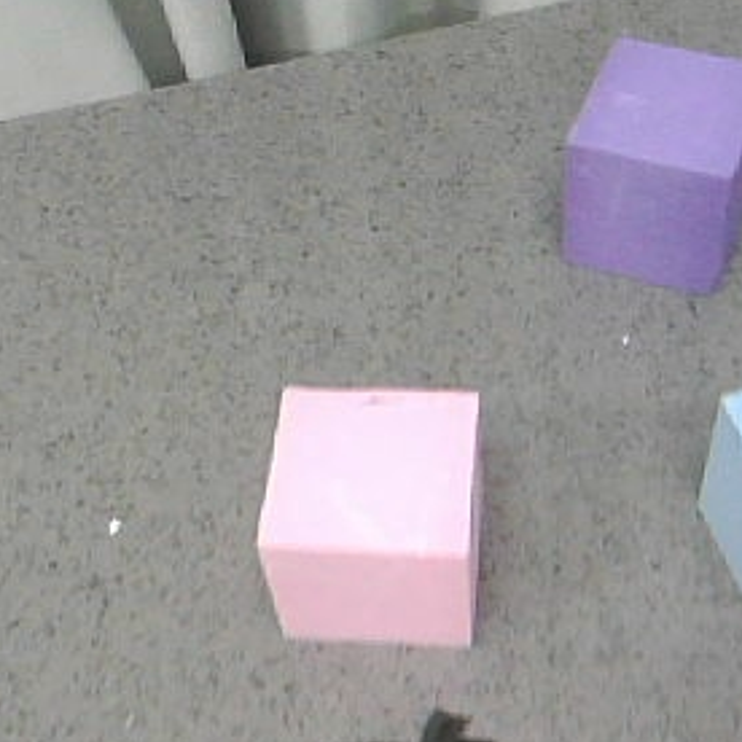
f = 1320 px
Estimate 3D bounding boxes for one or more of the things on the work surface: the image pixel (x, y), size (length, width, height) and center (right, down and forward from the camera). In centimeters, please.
- pink cube: [369, 520], [6.2, 5.9, 6.0], [0.3, 5.0, 41.1] cm

